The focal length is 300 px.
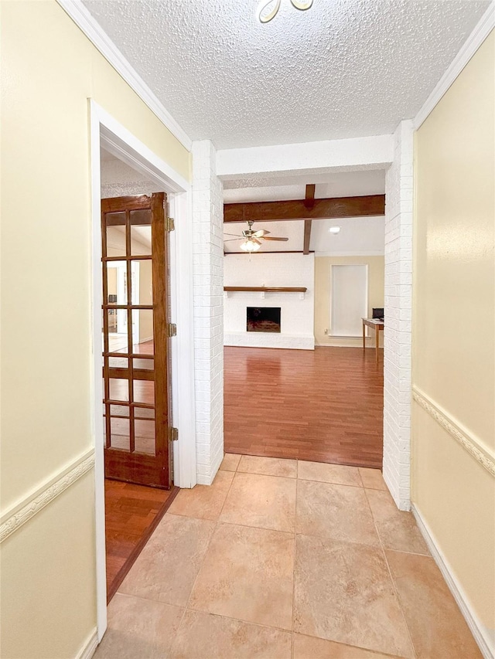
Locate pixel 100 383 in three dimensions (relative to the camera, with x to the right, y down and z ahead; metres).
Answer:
(-0.58, 0.21, 1.19)

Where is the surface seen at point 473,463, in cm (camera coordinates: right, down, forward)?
(91, 54, 122)

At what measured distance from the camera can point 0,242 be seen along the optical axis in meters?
0.78

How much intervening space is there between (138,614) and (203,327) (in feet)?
4.78

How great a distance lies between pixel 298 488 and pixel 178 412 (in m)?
0.99

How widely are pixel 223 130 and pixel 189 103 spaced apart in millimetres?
312

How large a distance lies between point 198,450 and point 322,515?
2.93 feet

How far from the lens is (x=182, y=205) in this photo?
1.99 m

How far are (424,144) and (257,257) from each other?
19.5ft

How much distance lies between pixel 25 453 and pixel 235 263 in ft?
23.4

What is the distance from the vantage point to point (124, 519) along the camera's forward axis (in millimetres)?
1817

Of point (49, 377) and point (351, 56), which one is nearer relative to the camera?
point (49, 377)

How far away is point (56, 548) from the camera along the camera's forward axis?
97 centimetres

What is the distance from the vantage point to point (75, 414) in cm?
106

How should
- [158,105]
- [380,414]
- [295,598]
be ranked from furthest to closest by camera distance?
[380,414], [158,105], [295,598]

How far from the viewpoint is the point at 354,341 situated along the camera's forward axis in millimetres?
7414

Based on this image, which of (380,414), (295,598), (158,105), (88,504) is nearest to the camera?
(88,504)

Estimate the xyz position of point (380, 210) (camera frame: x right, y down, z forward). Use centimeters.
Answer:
(167, -150, 383)

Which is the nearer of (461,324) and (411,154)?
(461,324)

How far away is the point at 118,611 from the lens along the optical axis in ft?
4.22

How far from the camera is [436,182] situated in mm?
1531

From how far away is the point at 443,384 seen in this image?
1471 millimetres

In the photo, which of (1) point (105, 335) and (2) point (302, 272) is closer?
(1) point (105, 335)
